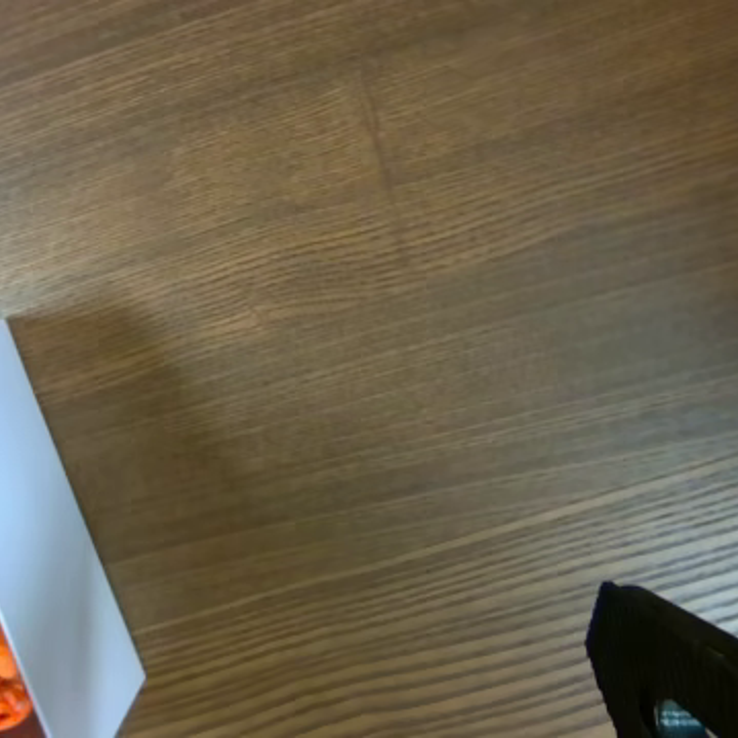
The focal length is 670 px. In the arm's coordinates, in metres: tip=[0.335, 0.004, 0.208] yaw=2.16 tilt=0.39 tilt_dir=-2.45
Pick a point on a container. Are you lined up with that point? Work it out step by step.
Container: pixel (39, 511)
Going straight down, the gripper lands at: (310, 421)
Error right in the image: about -0.117 m
Error up in the image: about -0.037 m
Image right, in the arm's axes = (cos(yaw), sin(yaw)) = (cos(2.16), sin(2.16)) = (-0.556, 0.831)
Image up, in the arm's axes = (-sin(yaw), cos(yaw)) = (-0.831, -0.556)
Move = error right * image right + error up * image up = -0.117 * (-0.556, 0.831) + (-0.037) * (-0.831, -0.556) = (0.096, -0.077) m
Target = tip + move = (0.335, 0.004) + (0.096, -0.077) = (0.431, -0.073) m
Length of the move = sqrt(0.096^2 + (-0.077)^2) = 0.123 m
Lined up (within 0.02 m)? 0.123 >= 0.02, so no
